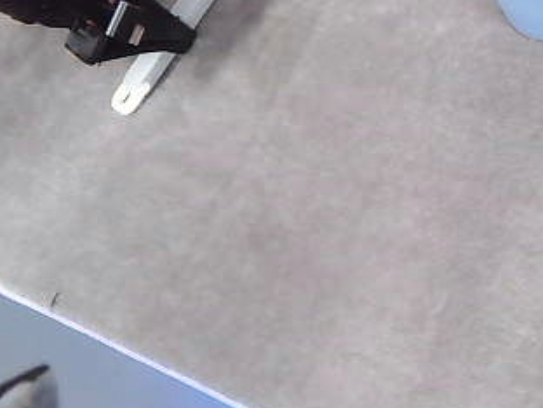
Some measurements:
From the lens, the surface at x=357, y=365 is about 35.6 centimetres away.
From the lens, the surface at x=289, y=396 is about 36.5 centimetres away.
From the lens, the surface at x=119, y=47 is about 44.8 centimetres away.
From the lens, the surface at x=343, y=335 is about 36.6 centimetres away.
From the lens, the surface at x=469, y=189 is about 36.5 centimetres away.
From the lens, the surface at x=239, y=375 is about 38.2 centimetres away.
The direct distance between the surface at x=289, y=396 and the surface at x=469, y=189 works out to 12.9 centimetres.
